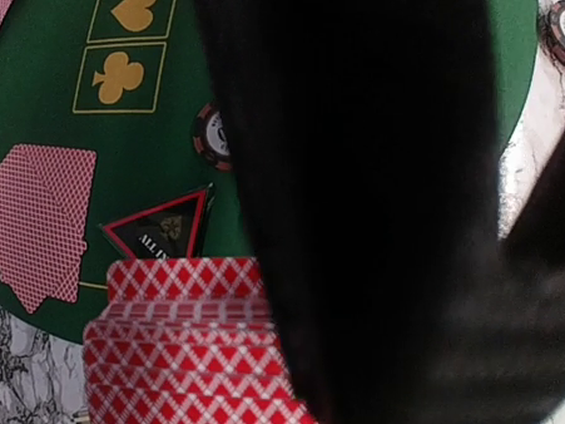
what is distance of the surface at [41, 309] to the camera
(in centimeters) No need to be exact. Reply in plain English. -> The surface at [41, 309] has a depth from the camera of 22 cm.
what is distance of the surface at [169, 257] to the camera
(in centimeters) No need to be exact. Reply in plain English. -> The surface at [169, 257] has a depth from the camera of 21 cm.
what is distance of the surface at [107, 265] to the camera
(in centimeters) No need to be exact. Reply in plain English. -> The surface at [107, 265] has a depth from the camera of 22 cm.
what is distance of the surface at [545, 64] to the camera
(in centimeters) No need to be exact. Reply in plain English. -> The surface at [545, 64] has a depth from the camera of 20 cm.
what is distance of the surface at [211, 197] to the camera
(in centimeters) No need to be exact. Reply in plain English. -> The surface at [211, 197] has a depth from the camera of 21 cm.
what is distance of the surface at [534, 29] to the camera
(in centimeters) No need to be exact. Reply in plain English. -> The surface at [534, 29] has a depth from the camera of 20 cm.
